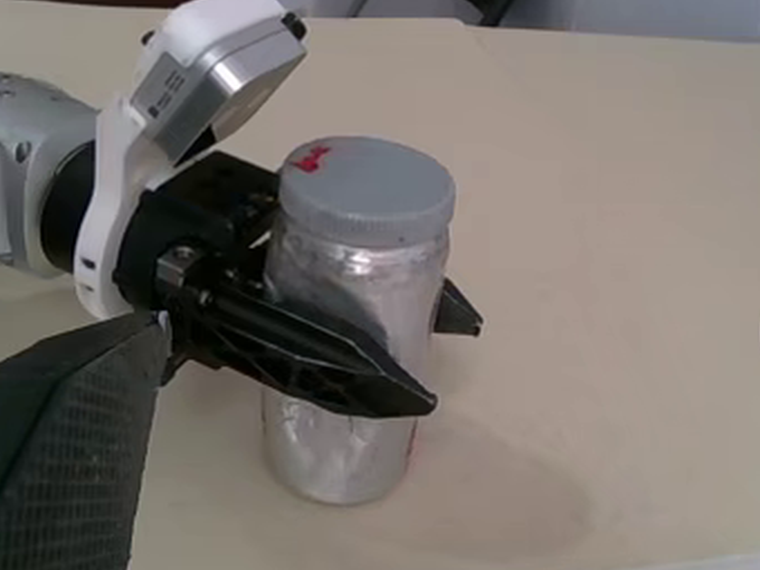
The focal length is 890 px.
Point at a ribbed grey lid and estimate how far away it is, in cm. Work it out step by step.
Position in the image: (361, 191)
Edges: (282, 182), (454, 201)
Size in pixels = sqrt((454 - 282)^2 + (201 - 182)^2) = 173 px
Actual size ≈ 4.7 cm
Depth = focal length * actual size / size in pixels = 890 * 4.7 / 173 = 24.2 cm
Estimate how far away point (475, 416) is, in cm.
35.1
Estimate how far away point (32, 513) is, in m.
0.065
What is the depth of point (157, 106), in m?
0.243
